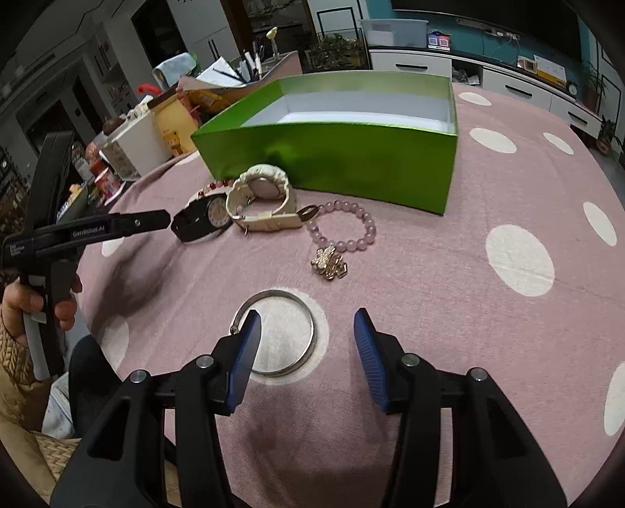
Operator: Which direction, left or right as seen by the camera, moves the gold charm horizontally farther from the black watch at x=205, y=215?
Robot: right
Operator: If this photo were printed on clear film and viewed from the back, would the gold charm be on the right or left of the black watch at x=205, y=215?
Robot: left
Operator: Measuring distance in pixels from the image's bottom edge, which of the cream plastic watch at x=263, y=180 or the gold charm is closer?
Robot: the gold charm
